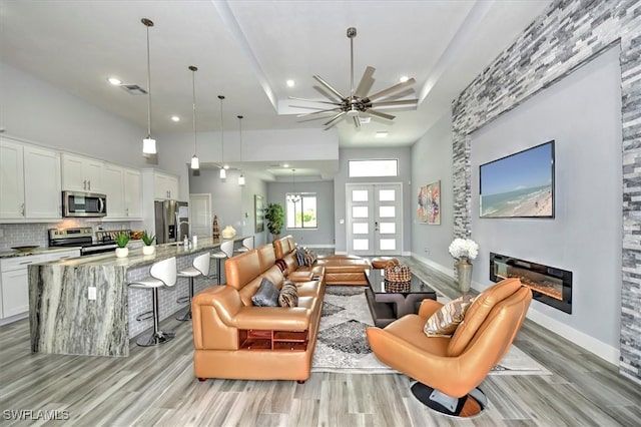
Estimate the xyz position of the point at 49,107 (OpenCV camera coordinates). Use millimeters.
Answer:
(-4360, -1700, 4578)

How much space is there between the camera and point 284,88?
5.34 meters

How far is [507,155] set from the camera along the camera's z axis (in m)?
3.98

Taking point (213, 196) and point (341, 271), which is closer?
point (341, 271)

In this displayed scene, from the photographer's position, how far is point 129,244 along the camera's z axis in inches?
224

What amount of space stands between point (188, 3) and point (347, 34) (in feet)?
6.18

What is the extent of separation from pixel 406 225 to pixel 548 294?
5830 mm

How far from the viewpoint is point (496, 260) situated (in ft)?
14.3

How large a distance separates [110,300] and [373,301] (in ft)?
9.84

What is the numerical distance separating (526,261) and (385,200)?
18.6 ft

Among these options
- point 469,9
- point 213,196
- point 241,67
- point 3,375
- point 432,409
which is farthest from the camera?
point 213,196

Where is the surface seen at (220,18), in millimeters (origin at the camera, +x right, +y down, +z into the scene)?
(-1059, -2070, 3023)

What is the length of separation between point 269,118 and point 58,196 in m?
3.85

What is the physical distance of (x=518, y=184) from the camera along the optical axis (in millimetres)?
3713

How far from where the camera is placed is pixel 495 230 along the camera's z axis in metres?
4.36

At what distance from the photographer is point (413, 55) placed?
4273mm

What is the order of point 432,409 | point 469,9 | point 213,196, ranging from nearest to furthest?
1. point 432,409
2. point 469,9
3. point 213,196

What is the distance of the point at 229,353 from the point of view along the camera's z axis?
231cm

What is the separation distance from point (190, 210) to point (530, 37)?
8.27 m

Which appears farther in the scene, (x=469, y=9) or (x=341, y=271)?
(x=341, y=271)

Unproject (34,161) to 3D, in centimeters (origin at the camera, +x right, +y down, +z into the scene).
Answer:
(-405, -73, 403)

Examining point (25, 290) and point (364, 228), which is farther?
point (364, 228)

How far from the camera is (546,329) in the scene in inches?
132
